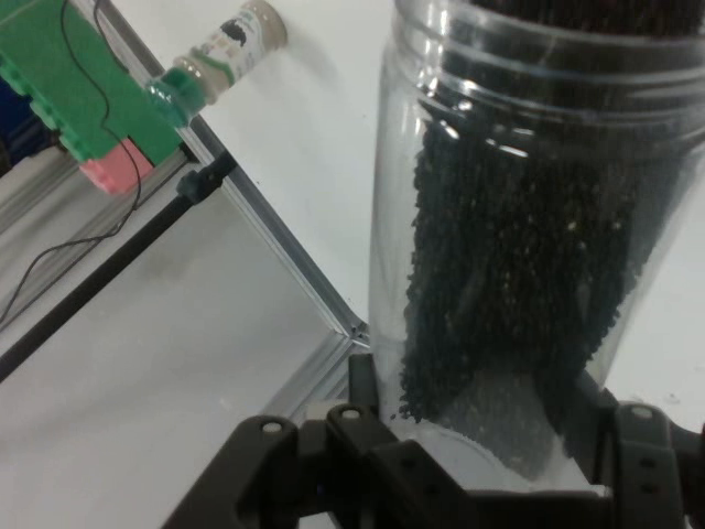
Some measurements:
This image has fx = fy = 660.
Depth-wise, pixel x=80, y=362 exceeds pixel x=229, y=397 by 0.45 metres.
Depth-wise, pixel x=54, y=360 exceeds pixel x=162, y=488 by 0.64 metres.
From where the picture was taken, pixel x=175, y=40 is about 0.61 metres away.
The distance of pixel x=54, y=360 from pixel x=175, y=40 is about 1.43 metres.
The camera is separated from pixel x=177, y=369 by 1.44 metres.
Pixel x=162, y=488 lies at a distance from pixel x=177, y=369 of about 0.32 metres.
